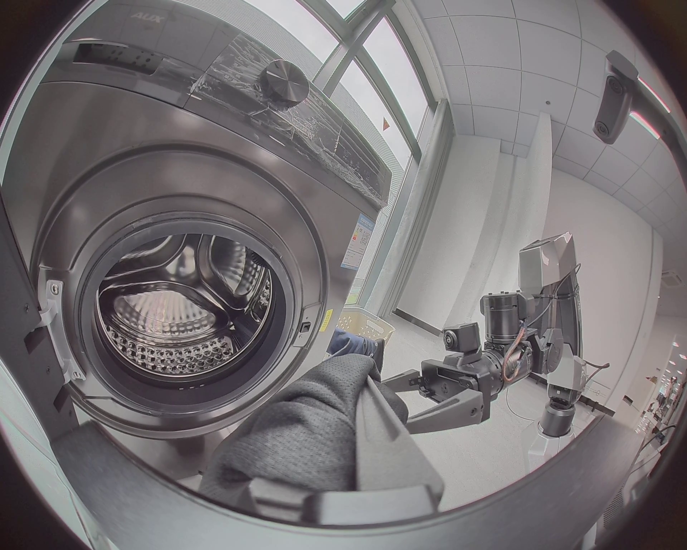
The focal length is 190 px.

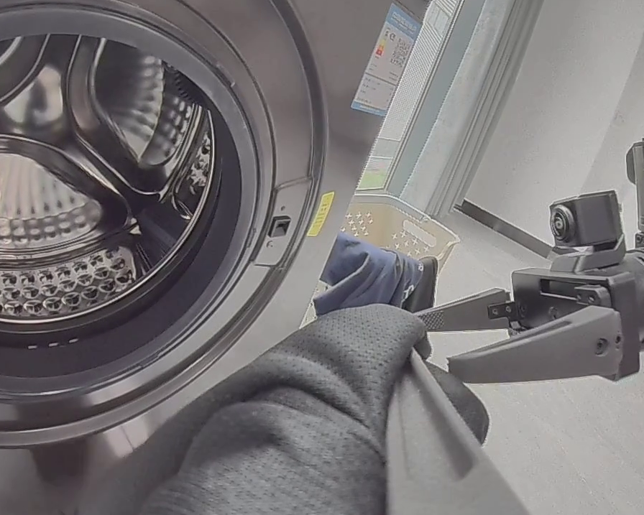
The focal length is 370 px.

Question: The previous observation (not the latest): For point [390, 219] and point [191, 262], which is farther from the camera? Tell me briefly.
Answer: Point [390, 219] sits farther back.

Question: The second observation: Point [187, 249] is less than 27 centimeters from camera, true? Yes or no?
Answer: No

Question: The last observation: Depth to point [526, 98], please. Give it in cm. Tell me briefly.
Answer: Close to 198.5 centimeters.

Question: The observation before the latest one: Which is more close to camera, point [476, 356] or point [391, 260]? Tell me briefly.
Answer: point [476, 356]

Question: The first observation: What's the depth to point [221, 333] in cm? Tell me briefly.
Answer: Point [221, 333] sits about 50.5 centimeters away.

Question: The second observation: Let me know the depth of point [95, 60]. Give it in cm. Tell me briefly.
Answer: I'd estimate 39.2 centimeters.

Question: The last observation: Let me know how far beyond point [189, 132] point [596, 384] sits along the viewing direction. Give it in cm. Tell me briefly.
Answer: 53.6 centimeters more distance.

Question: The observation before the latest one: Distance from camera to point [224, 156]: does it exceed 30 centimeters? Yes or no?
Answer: No

